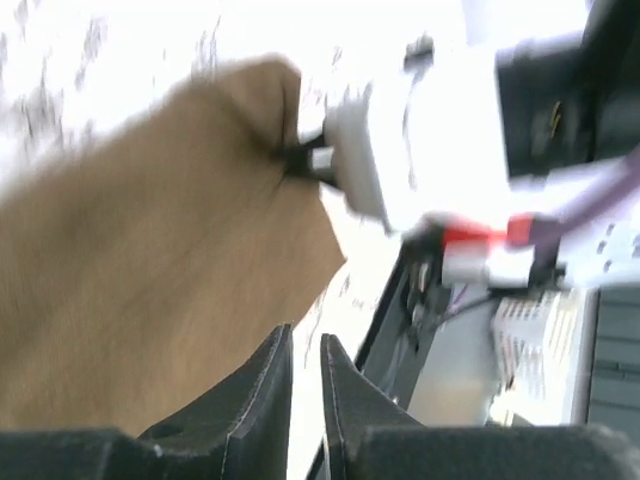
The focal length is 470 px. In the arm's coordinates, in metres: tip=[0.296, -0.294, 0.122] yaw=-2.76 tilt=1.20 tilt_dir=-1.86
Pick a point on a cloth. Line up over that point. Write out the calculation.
Cloth: at (127, 278)
Going straight down, the gripper lands at: (107, 319)
Gap right in the picture ≈ 0.010 m
Gap up in the picture ≈ 0.017 m
Picture right, in the arm's axes = (cos(yaw), sin(yaw)) = (cos(-2.76), sin(-2.76)) = (-0.928, -0.372)
Picture up, in the arm's axes = (-sin(yaw), cos(yaw)) = (0.372, -0.928)
Move = gap right * picture right + gap up * picture up = 0.010 * (-0.928, -0.372) + 0.017 * (0.372, -0.928) = (-0.003, -0.019) m
New position = tip + move = (0.296, -0.294) + (-0.003, -0.019) = (0.293, -0.313) m
Distance to move = sqrt((-0.003)^2 + (-0.019)^2) = 0.019 m
Lined up already (within 0.02 m)? 0.019 < 0.02, so yes
